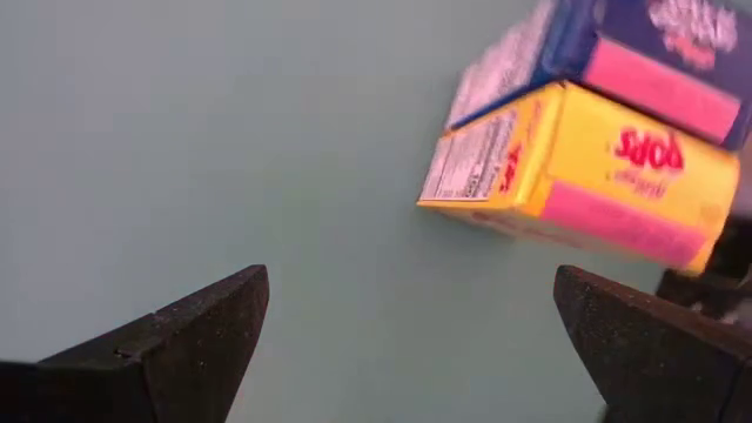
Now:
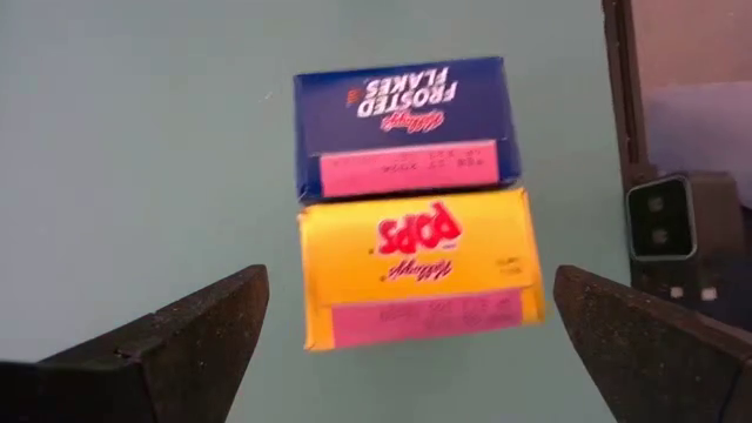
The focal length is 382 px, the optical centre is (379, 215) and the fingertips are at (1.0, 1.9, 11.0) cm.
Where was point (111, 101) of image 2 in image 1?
out of view
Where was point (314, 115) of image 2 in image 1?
out of view
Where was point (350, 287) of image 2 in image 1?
[577, 170]
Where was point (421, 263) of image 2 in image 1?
[643, 178]
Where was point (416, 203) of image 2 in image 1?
[657, 126]
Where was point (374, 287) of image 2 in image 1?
[596, 179]
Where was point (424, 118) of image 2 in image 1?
[700, 55]
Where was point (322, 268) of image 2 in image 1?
[561, 142]
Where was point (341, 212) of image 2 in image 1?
[594, 101]
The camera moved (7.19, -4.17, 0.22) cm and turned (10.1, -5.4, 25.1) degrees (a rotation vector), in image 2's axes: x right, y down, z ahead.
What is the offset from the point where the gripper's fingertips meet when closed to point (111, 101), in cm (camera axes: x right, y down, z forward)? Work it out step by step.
In image 1: out of view, so can't triangulate
Estimated depth: about 24.9 cm
Right of the camera: about -17.7 cm
Down from the camera: about -7.5 cm
From the fingertips = (right, down, depth) - fingertips = (-17.7, -7.5, 24.9) - (1.0, 1.9, 11.0) = (-18.7, -9.4, 13.9) cm
Between the fingers? no
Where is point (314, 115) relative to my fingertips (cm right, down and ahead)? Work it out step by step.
In image 1: out of view, so can't triangulate
Estimated depth: about 12.0 cm
Right of the camera = (x - centre x) * depth / focal length = (314 - 379) * 12.0 / 382 = -2.0 cm
Down from the camera = (y - centre y) * depth / focal length = (115 - 215) * 12.0 / 382 = -3.1 cm
From the fingertips = (right, down, depth) - fingertips = (-2.0, -3.1, 12.0) - (1.0, 1.9, 11.0) = (-3.0, -5.0, 1.0) cm
Between the fingers? no
